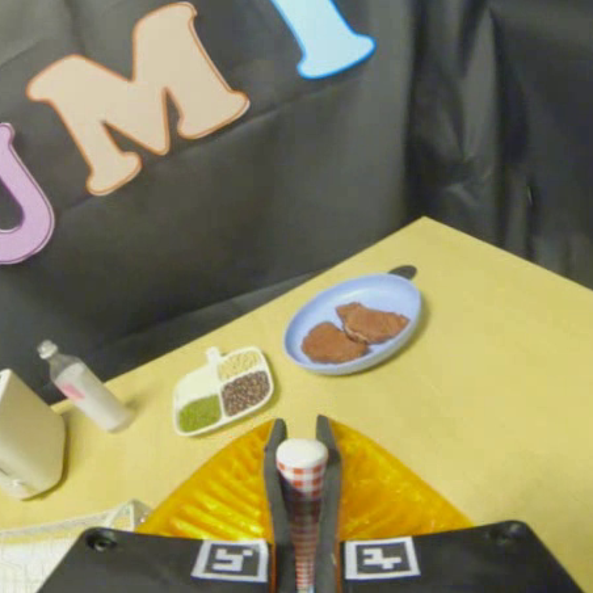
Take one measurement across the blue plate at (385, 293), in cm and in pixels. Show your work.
Physical span ≈ 20.2 cm
Opposite edges: (285, 348), (420, 304)
Apparent span = √((420 − 285)² + (348 − 304)²) = 142 px
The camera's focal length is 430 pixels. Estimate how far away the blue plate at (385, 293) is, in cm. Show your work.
Depth = focal length × physical span ÷ apparent span = 430 × 20.2 ÷ 142 = 61.2 cm
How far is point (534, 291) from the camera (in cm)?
48.0
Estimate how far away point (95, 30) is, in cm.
72.2
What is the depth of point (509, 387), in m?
0.374
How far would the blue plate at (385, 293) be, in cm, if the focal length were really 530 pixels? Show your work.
Depth = focal length × physical span ÷ apparent span = 530 × 20.2 ÷ 142 = 75.4 cm
